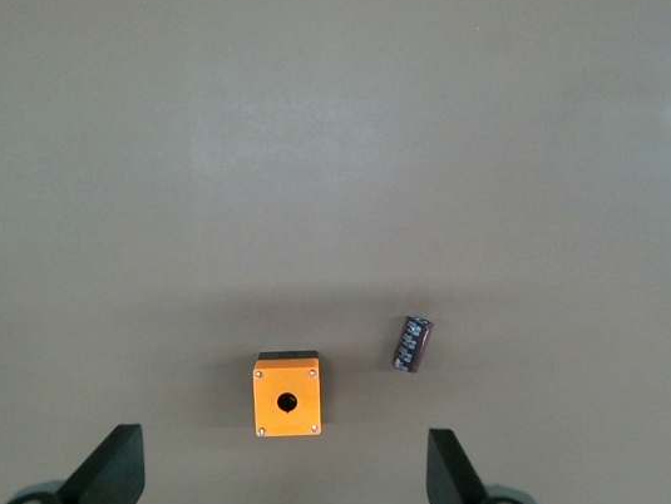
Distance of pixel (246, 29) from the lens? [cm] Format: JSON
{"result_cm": 54}

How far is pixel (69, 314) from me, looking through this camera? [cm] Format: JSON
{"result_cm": 56}

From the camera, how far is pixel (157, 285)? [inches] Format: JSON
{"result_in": 22}

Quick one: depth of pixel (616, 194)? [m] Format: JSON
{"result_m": 0.58}

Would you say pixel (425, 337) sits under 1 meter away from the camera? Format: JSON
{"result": true}

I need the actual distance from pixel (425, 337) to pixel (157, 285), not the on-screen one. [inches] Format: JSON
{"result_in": 13}

